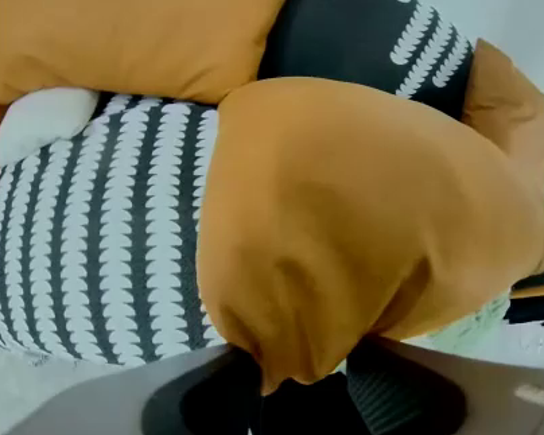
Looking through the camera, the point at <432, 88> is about 0.382 metres away.
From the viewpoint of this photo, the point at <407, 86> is 0.396 metres away.
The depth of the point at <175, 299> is 0.231 metres.
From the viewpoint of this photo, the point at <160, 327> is 0.219 metres away.
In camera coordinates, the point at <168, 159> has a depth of 0.274 metres.
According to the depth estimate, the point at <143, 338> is 0.210 metres from the camera.
